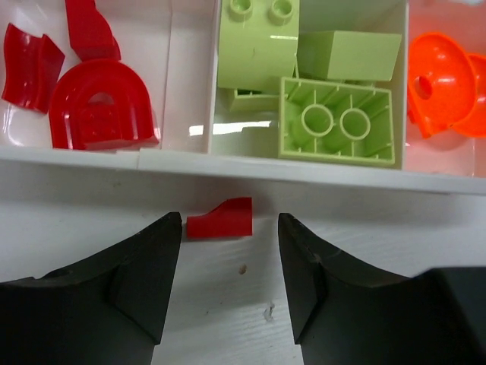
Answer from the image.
Between the orange round lego @ (x=443, y=95) and the image centre, which has the larger pixel x-coordinate, the centre or the object?
Answer:
the object
Suppose someone pokes the orange round lego @ (x=443, y=95) so it slides left in the picture; does it go away from the centre or toward the centre of the frame?
Answer:
toward the centre
If the goal is to get the long white plastic tray @ (x=165, y=37) nearer the photo's vertical midline, should I tap its right or left side?
Answer:
left
